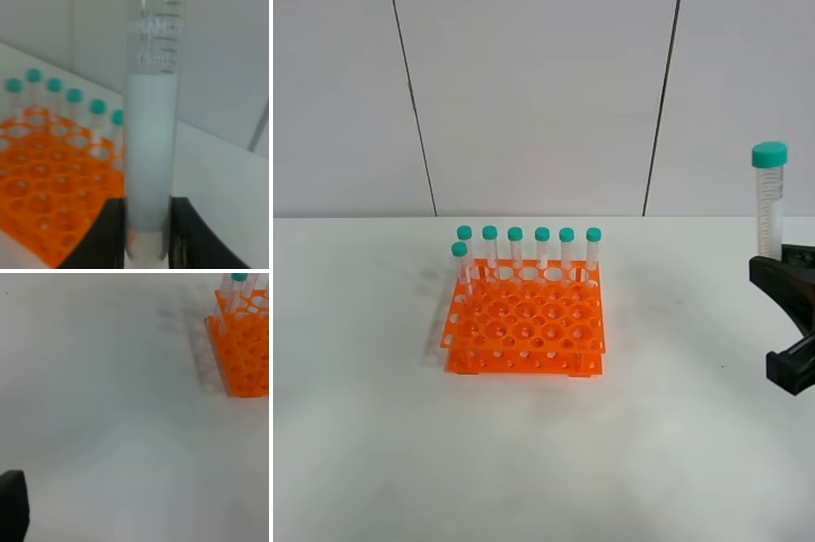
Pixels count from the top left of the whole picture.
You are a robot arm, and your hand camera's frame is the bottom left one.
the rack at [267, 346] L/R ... right
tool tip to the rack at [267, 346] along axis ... 280 millimeters
